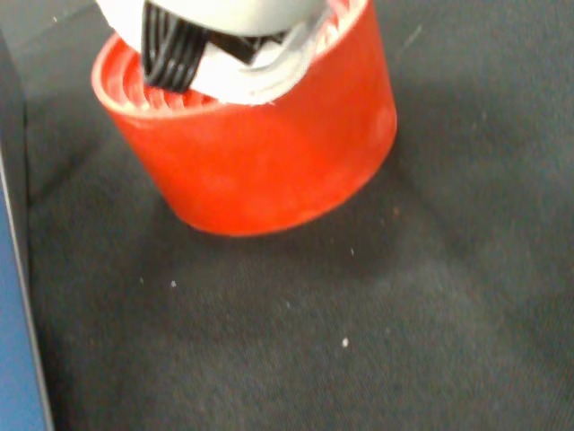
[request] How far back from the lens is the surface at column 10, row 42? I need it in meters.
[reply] Approximately 0.37 meters.
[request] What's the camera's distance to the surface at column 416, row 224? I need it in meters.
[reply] Approximately 0.16 meters.
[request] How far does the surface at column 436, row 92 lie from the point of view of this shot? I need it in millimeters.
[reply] Approximately 201 millimeters.
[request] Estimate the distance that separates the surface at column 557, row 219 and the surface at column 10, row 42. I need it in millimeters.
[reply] Approximately 364 millimeters.
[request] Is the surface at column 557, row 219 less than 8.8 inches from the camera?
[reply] Yes.
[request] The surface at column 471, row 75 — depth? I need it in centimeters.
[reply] Approximately 20 centimeters.
